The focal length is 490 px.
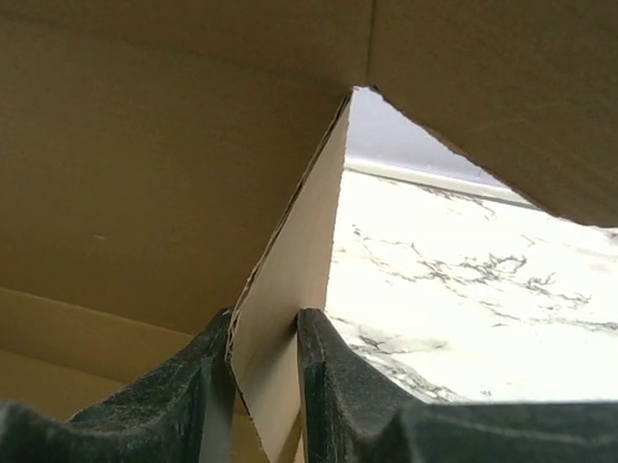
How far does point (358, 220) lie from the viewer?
44.2 cm

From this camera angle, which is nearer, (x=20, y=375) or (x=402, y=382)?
(x=20, y=375)

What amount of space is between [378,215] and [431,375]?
6.52 inches

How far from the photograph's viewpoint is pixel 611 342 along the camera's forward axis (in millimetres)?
362

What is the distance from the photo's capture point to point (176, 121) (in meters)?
0.156

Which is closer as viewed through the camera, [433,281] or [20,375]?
[20,375]

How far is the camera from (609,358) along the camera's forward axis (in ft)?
1.152

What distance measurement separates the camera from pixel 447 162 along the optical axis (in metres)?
0.510

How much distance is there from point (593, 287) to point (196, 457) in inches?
16.12

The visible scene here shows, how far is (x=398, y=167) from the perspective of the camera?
51.2 centimetres

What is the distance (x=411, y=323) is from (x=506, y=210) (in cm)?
18.1

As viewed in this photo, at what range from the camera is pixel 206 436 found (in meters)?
0.087

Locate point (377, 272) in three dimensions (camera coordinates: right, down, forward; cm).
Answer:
(5.5, 3.3, 39.5)

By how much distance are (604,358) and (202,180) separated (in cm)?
32.4

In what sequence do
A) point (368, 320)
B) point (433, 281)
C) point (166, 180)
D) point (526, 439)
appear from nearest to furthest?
point (526, 439), point (166, 180), point (368, 320), point (433, 281)

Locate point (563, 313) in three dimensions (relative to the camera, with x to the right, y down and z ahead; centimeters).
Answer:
(19.5, 6.3, 37.9)

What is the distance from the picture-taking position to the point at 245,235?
0.187m

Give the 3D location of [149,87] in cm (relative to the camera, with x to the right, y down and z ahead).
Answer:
(-4.9, -4.3, 14.9)

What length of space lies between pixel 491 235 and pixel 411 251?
0.080 m

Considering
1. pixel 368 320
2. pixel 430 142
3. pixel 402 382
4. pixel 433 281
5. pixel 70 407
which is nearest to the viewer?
pixel 70 407

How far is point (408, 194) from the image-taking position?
0.478 m

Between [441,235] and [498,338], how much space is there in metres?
0.111

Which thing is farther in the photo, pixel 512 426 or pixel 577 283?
pixel 577 283
